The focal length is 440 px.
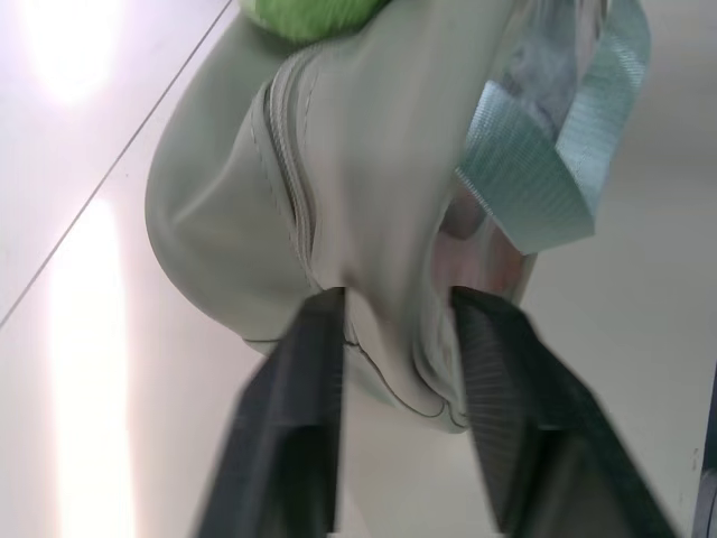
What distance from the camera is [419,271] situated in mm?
94

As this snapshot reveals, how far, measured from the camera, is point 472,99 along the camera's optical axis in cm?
9.2

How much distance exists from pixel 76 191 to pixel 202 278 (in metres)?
0.259

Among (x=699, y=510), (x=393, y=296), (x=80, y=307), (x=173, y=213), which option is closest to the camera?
(x=393, y=296)

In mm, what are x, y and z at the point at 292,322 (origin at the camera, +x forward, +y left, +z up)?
(89, 13, -11)

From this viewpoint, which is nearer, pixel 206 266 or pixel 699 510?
pixel 206 266

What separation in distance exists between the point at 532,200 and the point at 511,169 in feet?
0.053

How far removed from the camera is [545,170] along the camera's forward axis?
0.117 meters

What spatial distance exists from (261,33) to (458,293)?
96mm

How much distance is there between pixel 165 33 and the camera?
38.5cm

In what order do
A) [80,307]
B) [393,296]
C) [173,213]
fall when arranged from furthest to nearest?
[80,307], [173,213], [393,296]

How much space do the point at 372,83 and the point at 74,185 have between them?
1.043 feet

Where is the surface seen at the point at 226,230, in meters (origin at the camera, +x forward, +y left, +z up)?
(0.122, 0.036, 0.011)

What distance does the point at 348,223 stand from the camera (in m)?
0.100

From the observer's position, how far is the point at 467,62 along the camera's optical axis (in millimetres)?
93

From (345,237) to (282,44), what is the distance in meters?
0.063

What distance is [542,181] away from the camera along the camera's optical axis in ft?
0.395

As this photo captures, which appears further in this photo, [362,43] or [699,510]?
[699,510]

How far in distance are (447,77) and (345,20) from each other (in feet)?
0.129

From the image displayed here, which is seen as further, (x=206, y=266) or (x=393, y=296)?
(x=206, y=266)

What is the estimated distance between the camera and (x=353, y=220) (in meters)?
0.099

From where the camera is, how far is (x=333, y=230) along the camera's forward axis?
0.106 m

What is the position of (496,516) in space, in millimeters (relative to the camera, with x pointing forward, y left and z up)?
(75, -24, -42)
